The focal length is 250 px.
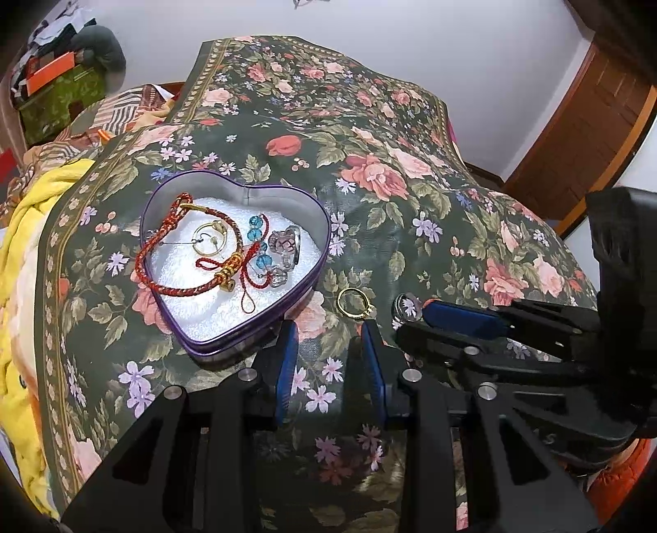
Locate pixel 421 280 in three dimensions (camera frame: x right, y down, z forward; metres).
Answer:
(0.065, 0.012, 0.171)

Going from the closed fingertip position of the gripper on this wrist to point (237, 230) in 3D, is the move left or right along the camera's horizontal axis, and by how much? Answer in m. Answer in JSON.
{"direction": "left", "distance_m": 0.047}

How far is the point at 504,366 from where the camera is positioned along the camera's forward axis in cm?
8.1

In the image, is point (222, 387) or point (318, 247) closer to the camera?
point (222, 387)

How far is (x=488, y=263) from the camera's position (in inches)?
7.97

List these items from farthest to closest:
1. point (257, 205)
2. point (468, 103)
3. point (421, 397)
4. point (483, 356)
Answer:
point (468, 103) → point (257, 205) → point (483, 356) → point (421, 397)

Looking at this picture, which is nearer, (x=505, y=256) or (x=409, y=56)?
(x=505, y=256)

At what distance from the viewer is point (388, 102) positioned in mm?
539

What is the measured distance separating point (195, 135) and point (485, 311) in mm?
257

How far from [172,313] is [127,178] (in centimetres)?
13.3

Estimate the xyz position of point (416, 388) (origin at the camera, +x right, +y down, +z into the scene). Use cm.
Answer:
(2.7, 3.9, 6.8)

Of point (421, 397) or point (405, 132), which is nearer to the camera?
point (421, 397)

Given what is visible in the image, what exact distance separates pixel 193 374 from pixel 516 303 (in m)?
0.194

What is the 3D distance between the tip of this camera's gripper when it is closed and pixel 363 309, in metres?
0.028

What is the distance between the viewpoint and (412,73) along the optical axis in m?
1.106

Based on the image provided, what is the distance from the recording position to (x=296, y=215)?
136 millimetres

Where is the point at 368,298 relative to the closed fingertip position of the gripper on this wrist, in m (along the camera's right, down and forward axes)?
(0.024, -0.014, 0.023)

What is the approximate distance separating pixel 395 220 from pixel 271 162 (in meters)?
0.101

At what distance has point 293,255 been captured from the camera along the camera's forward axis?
123 millimetres

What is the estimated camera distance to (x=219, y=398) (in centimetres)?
6.3

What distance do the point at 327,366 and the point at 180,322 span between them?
2.88 inches

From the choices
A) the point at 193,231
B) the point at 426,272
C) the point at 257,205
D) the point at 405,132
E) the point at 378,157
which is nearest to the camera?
the point at 193,231

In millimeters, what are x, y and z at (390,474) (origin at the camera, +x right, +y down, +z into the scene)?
(31, 107, 92)

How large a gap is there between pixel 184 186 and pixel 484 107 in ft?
6.378

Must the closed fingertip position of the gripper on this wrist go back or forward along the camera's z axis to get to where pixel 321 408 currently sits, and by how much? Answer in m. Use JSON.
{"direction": "back", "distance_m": 0.024}

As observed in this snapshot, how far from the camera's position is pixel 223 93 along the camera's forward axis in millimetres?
337

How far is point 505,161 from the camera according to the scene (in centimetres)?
168.5
